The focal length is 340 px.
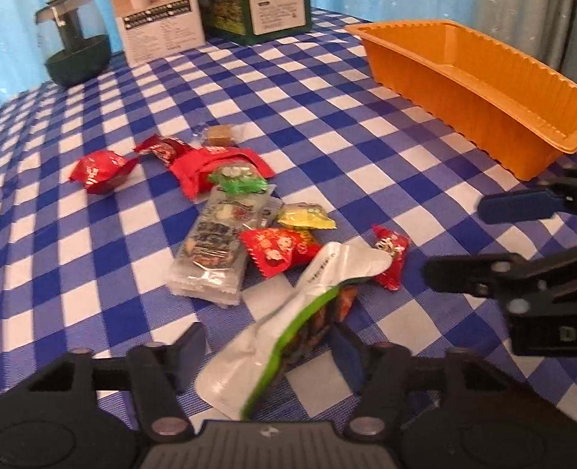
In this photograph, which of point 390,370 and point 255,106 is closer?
point 390,370

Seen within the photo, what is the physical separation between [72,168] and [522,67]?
52.6 centimetres

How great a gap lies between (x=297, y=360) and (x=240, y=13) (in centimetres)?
46.7

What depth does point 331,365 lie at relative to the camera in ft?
0.513

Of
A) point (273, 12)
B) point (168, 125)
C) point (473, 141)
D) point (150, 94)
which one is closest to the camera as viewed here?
point (473, 141)

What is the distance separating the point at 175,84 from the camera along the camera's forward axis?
37.2cm

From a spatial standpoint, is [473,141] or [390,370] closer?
[390,370]

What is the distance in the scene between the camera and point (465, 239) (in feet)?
0.669

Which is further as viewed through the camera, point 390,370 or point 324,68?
point 324,68

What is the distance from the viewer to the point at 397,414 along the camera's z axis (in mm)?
62

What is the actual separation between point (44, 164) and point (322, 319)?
0.324m

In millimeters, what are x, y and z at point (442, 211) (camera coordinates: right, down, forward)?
(109, -17, 221)

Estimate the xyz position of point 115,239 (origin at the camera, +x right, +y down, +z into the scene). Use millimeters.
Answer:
(-121, 3, 216)

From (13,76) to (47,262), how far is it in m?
0.794

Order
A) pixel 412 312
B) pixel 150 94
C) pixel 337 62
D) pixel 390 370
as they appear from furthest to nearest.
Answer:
pixel 337 62 > pixel 150 94 > pixel 412 312 > pixel 390 370

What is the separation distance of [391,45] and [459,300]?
0.241m

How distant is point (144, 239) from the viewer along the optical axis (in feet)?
0.706

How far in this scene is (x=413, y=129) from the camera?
0.290 metres

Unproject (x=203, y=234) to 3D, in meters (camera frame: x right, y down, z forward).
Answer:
(-0.048, 0.000, 0.188)

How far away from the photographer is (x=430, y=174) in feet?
0.811

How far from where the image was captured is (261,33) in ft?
1.466

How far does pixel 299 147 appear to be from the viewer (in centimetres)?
27.4
